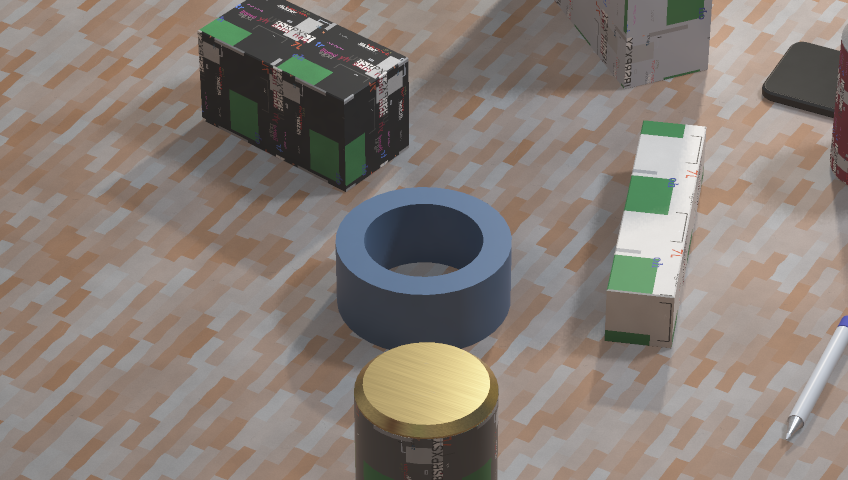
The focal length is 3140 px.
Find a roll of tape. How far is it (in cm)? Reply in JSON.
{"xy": [426, 239], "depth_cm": 203.8}
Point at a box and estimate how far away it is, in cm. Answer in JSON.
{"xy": [304, 90], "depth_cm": 208.6}
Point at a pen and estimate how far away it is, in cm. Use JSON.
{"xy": [818, 378], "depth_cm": 194.0}
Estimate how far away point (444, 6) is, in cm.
229.0
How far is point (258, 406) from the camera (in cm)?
193.6
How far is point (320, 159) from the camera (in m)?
2.111
